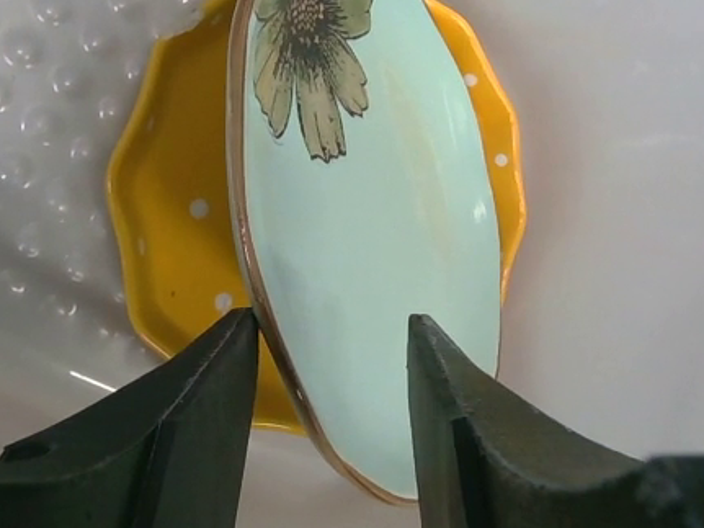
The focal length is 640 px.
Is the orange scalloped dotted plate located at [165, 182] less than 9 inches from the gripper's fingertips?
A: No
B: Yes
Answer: B: Yes
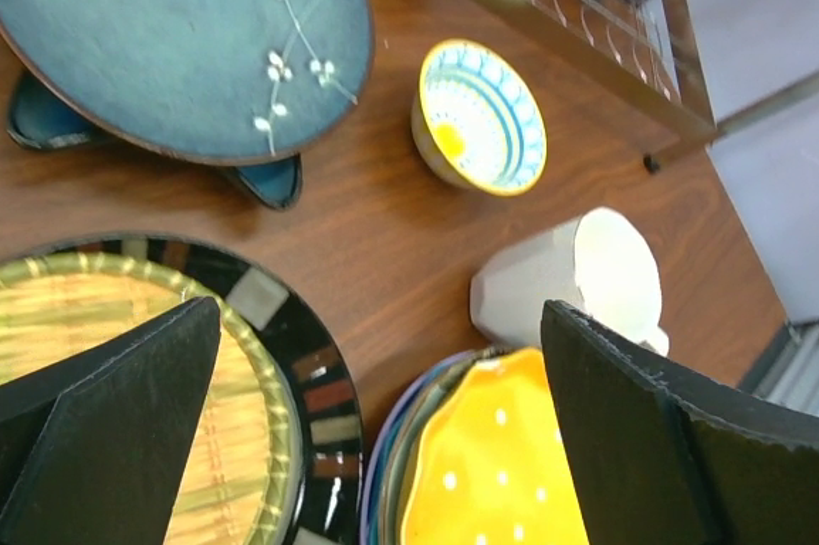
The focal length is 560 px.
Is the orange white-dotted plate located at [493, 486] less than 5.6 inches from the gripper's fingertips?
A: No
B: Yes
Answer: A: No
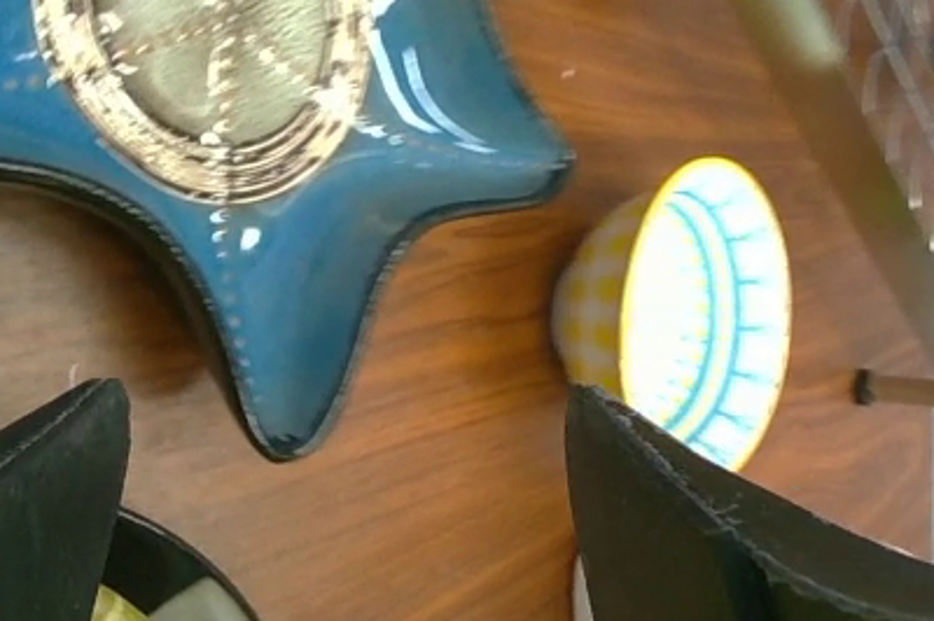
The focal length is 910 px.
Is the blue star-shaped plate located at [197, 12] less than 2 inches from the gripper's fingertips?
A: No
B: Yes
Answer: A: No
